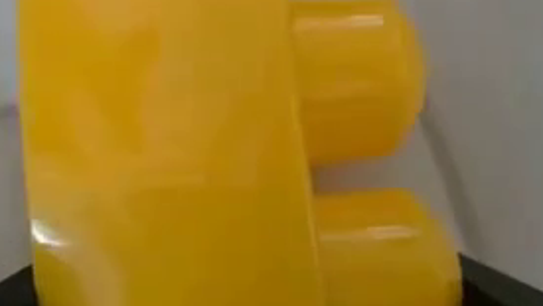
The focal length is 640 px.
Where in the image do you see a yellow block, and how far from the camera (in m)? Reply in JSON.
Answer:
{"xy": [176, 194], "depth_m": 0.084}

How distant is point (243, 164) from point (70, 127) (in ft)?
0.079

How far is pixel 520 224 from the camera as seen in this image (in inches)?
4.96

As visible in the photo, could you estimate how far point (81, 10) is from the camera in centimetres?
8.7

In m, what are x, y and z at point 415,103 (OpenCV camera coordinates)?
(0.021, -0.007, 0.099)

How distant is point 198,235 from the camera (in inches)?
3.29

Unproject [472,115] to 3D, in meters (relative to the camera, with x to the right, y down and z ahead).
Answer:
(0.038, -0.007, 0.128)

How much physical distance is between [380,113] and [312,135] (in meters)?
0.010

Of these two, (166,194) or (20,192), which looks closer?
(166,194)

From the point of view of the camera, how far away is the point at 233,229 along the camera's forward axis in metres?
0.084

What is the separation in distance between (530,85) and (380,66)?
1.95 inches

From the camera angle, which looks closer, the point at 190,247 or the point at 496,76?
the point at 190,247

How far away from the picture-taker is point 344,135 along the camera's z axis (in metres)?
0.097

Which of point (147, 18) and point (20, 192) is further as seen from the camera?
point (20, 192)

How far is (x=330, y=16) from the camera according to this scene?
0.310 feet

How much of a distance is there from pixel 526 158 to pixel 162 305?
79 mm

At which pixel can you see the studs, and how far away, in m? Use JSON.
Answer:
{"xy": [391, 283], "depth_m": 0.088}

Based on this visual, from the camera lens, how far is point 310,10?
95 mm

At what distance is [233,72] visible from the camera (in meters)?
0.088
